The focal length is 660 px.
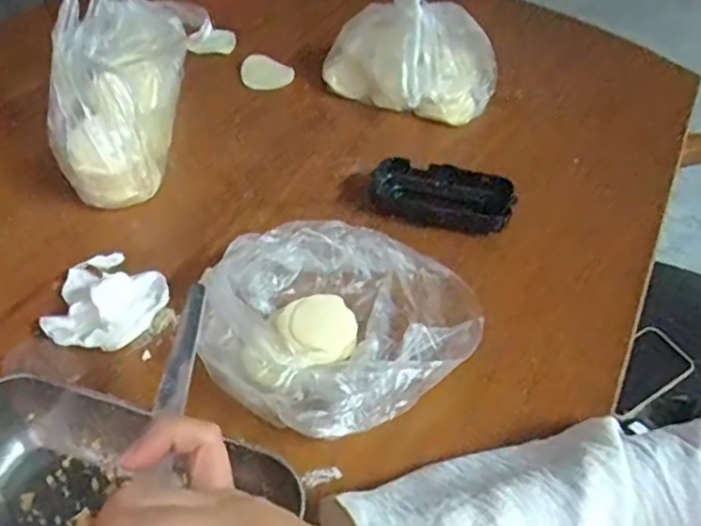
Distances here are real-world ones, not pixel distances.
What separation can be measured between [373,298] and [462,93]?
0.822ft

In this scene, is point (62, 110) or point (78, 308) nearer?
point (78, 308)

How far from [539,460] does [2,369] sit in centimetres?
32.5

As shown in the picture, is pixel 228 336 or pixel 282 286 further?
pixel 282 286

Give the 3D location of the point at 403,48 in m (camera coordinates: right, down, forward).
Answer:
(0.048, -0.195, 0.594)

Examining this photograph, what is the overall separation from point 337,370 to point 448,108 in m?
0.320

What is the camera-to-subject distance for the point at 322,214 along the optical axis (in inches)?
20.81

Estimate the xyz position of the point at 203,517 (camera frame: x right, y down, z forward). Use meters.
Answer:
(-0.050, 0.086, 0.225)

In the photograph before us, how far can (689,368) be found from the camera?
88.6cm

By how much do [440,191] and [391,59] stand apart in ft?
0.498

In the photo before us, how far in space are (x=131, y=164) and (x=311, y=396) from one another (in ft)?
0.820

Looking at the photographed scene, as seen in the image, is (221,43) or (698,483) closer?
(698,483)

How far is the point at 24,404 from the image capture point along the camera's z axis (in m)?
0.376

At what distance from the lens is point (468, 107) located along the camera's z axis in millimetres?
613

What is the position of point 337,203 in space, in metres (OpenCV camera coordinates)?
(-0.011, -0.049, 0.535)

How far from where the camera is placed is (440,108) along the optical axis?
0.607 meters

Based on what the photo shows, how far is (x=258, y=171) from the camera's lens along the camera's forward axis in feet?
1.850

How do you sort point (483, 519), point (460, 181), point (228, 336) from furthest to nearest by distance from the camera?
point (460, 181), point (228, 336), point (483, 519)

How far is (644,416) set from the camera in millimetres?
856

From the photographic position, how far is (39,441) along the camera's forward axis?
0.377 metres

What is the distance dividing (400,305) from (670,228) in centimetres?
166.3

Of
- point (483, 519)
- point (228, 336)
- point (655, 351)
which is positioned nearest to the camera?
point (483, 519)

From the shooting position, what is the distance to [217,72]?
2.213ft
